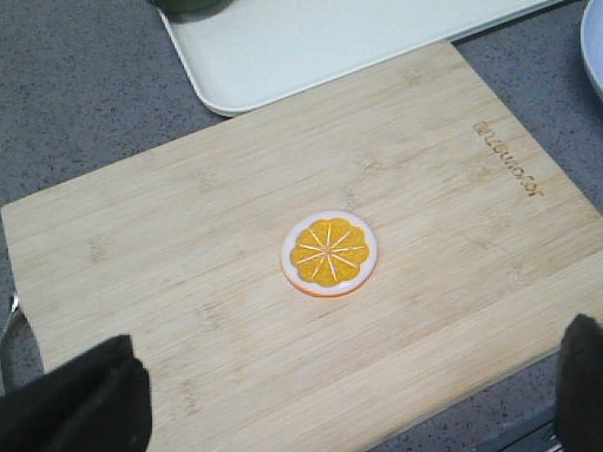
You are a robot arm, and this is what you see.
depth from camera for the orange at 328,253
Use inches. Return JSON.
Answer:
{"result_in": 13.4}
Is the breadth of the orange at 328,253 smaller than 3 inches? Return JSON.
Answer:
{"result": true}
